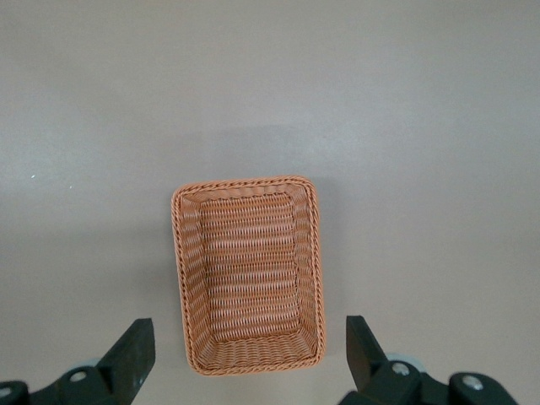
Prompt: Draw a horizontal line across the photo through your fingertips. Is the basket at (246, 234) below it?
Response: No

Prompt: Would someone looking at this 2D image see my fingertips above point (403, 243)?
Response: No

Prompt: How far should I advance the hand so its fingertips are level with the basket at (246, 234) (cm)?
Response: 44.0 centimeters

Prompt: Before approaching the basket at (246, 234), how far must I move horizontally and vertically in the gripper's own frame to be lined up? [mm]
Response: Left by 32 millimeters and down by 47 millimeters

